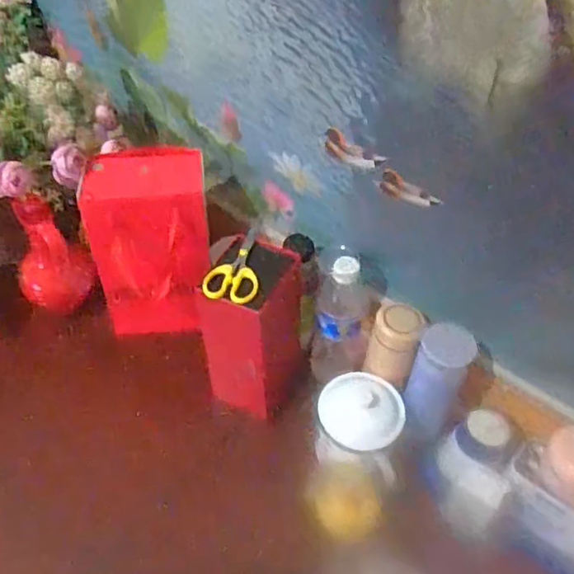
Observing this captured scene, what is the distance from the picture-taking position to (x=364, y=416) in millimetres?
693

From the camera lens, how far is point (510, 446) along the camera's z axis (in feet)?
2.211

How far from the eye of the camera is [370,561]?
24.53 inches

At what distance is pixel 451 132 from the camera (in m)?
0.519

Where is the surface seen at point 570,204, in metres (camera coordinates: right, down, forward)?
(0.246, -0.071, 0.512)

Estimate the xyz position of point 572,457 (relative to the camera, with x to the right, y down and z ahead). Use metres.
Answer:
(0.307, 0.183, 0.632)

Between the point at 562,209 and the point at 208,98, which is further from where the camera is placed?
the point at 208,98

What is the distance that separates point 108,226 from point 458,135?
1.428 feet

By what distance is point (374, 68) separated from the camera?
1.732 feet

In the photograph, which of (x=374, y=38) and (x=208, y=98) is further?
(x=208, y=98)

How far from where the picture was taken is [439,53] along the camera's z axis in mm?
474

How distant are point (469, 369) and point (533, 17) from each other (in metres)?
0.408

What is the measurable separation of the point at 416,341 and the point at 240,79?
361mm

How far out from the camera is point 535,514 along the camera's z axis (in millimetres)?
654

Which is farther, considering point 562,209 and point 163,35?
point 163,35

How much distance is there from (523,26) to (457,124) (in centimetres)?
10.3

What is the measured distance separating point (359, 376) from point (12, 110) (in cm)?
57.3

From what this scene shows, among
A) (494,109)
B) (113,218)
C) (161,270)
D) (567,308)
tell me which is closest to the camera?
(494,109)

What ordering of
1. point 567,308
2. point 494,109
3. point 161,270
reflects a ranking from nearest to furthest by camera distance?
point 494,109, point 567,308, point 161,270

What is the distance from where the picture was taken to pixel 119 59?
82.3 centimetres

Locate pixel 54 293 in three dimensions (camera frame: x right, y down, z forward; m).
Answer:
(-0.354, 0.009, 0.900)

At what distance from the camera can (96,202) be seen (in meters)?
0.718

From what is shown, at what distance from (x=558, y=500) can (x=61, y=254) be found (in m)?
0.700
